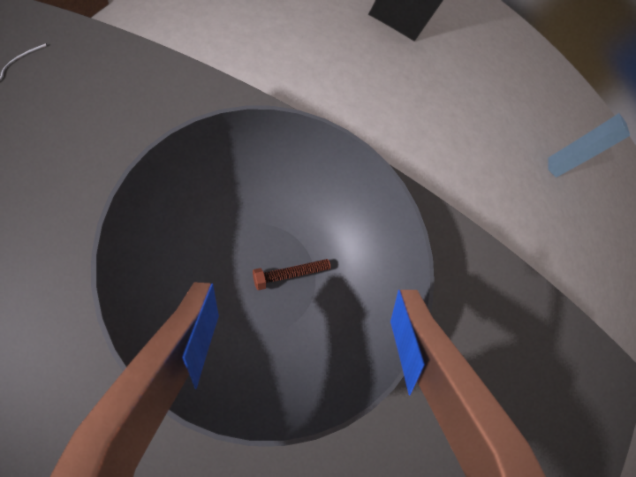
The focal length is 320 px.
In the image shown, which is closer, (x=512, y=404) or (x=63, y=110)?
(x=63, y=110)

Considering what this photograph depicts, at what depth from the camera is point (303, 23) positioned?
155.9 centimetres

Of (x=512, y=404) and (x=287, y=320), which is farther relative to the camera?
(x=512, y=404)

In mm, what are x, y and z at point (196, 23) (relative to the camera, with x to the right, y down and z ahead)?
(-654, -1158, 1371)

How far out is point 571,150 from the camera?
164.0cm

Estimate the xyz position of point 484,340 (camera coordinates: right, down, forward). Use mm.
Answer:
(153, 94, 257)

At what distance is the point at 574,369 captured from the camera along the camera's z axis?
284mm

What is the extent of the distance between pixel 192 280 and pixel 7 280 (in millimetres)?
159

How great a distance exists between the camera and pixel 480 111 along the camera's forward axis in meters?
1.757

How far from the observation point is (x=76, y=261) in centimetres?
18.5

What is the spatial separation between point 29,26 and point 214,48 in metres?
1.335

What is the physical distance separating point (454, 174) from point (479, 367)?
1.450 m

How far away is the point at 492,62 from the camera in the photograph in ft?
6.695

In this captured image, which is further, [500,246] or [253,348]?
[500,246]

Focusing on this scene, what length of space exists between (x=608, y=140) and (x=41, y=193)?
2405 millimetres

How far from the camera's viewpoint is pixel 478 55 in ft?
6.567

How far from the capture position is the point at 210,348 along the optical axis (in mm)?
188
